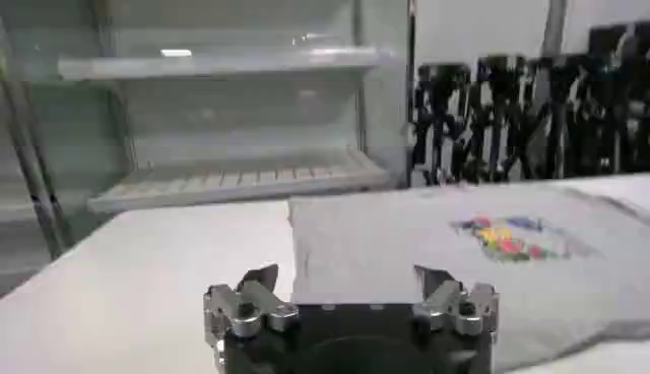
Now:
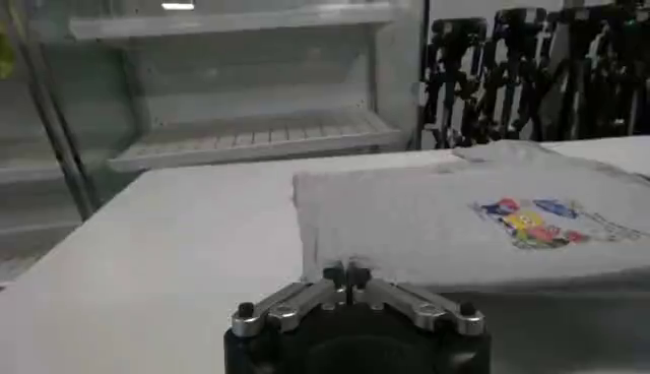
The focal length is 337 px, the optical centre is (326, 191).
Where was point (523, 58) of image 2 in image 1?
[507, 101]
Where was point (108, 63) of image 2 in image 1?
[96, 104]
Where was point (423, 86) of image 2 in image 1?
[411, 129]
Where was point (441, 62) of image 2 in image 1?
[428, 104]
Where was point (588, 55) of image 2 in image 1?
[569, 98]
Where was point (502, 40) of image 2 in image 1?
[486, 83]
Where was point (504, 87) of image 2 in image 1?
[490, 129]
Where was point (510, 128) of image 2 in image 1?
[499, 168]
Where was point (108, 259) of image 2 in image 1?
[62, 312]
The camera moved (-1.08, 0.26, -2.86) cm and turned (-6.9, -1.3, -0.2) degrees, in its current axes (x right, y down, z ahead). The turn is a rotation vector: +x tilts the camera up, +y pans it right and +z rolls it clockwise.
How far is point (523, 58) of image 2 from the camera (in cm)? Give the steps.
Same point in image 1: (507, 101)
Lens distortion: small
Corrected for the turn = (507, 101) rotated by (6.9, 1.3, 0.2) degrees = (525, 55)
Parallax in y = 55 - 58 = -3 px, too small to triangulate
Depth by eye ~ 124.8 cm
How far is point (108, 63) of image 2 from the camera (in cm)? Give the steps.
Same point in image 1: (96, 104)
Lens distortion: small
Corrected for the turn = (96, 104) rotated by (6.9, 1.3, 0.2) degrees = (99, 60)
Parallax in x = 99 - 108 = -9 px, too small to triangulate
Depth by eye ~ 111.1 cm
